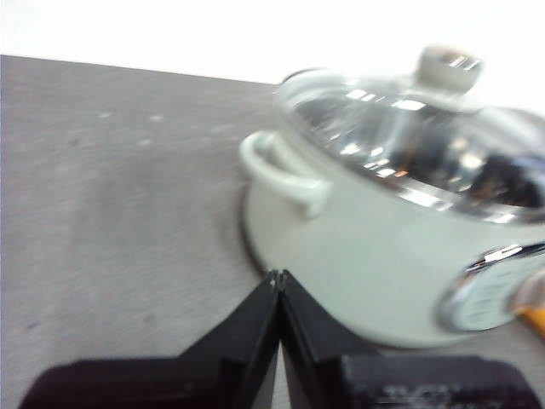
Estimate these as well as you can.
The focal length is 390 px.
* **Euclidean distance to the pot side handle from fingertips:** 111 mm
